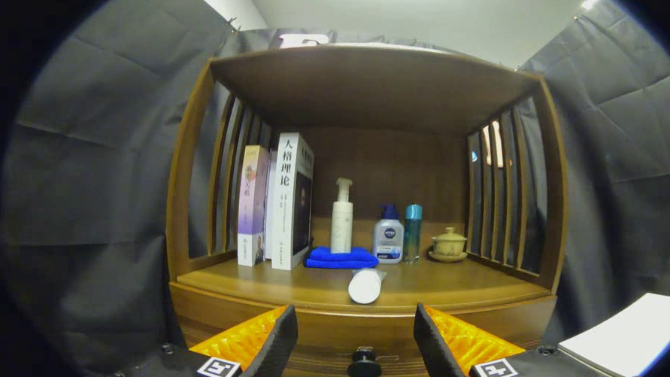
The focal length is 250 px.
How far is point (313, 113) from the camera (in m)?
0.515
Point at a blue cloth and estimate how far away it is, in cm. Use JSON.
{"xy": [359, 259], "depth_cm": 44.8}
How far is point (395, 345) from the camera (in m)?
0.243
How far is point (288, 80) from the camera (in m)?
0.359
